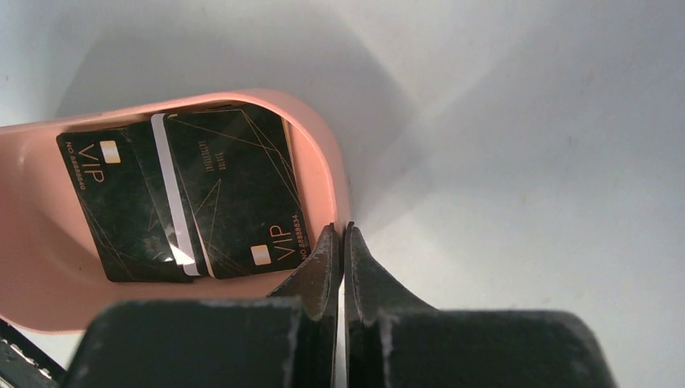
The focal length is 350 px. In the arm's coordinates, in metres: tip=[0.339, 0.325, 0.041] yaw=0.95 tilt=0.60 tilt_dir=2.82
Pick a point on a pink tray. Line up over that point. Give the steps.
Pink tray: pixel (58, 290)
Where the gripper would land: (353, 210)
Gap right in the image ~ -0.157 m
Gap up in the image ~ -0.047 m
Image right, in the arm's axes = (cos(yaw), sin(yaw)) = (cos(0.95), sin(0.95)) = (0.582, 0.813)
Image up, in the arm's axes = (-sin(yaw), cos(yaw)) = (-0.813, 0.582)
Move = gap right * image right + gap up * image up = -0.157 * (0.582, 0.813) + (-0.047) * (-0.813, 0.582) = (-0.053, -0.155) m
Target = tip + move = (0.339, 0.325) + (-0.053, -0.155) = (0.286, 0.170) m
Distance to move = sqrt((-0.053)**2 + (-0.155)**2) = 0.164 m
Already lined up (within 0.02 m)? 0.164 >= 0.02, so no
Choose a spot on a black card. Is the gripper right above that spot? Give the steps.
Black card: pixel (134, 250)
Where the gripper would land: (353, 210)
Gap right in the image ~ -0.117 m
Gap up in the image ~ -0.024 m
Image right, in the arm's axes = (cos(yaw), sin(yaw)) = (cos(0.95), sin(0.95)) = (0.582, 0.813)
Image up, in the arm's axes = (-sin(yaw), cos(yaw)) = (-0.813, 0.582)
Move = gap right * image right + gap up * image up = -0.117 * (0.582, 0.813) + (-0.024) * (-0.813, 0.582) = (-0.049, -0.109) m
Target = tip + move = (0.339, 0.325) + (-0.049, -0.109) = (0.290, 0.216) m
Distance to move = sqrt((-0.049)**2 + (-0.109)**2) = 0.120 m
Lined up (within 0.02 m)? 0.120 >= 0.02, so no
